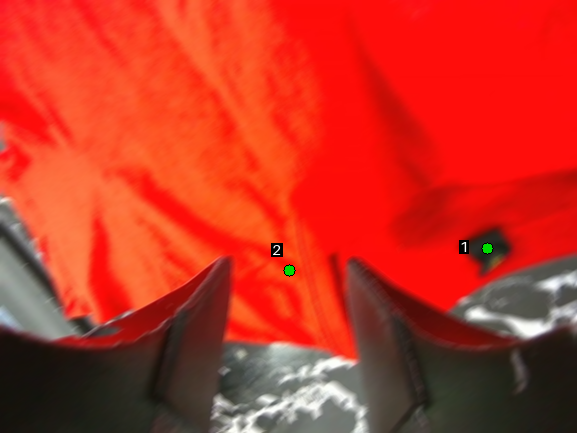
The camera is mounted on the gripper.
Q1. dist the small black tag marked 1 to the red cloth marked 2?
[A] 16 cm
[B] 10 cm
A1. [B] 10 cm

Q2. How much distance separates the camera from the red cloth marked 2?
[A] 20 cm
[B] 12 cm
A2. [A] 20 cm

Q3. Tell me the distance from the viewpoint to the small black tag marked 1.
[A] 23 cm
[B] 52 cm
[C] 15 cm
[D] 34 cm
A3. [C] 15 cm

